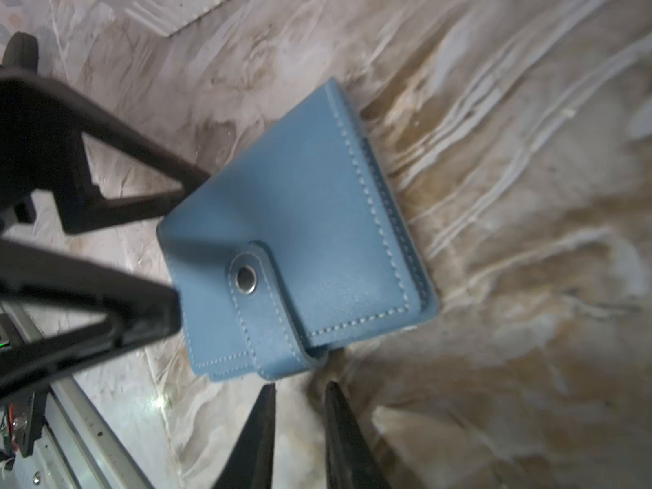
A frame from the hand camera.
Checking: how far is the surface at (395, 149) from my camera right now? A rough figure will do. about 4 in
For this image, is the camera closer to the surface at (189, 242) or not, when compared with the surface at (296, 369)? no
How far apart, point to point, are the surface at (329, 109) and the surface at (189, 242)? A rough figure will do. about 3 in
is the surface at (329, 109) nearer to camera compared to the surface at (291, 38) yes
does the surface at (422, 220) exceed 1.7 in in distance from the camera yes
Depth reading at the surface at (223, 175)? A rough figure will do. about 4 in
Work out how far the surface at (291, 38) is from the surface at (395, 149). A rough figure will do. about 3 in
